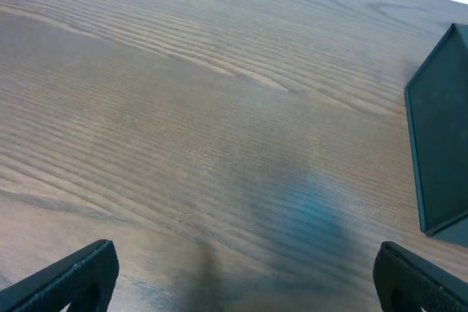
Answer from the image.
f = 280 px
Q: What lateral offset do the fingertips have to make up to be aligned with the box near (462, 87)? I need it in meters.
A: Should be 0.176 m right.
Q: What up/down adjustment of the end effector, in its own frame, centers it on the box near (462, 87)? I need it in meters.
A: It's 0.023 m up in the gripper's frame.
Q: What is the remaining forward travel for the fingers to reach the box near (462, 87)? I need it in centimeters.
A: About 15.5 cm, forward only.
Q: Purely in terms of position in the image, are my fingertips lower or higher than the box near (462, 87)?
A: The fingertips are lower in the image.
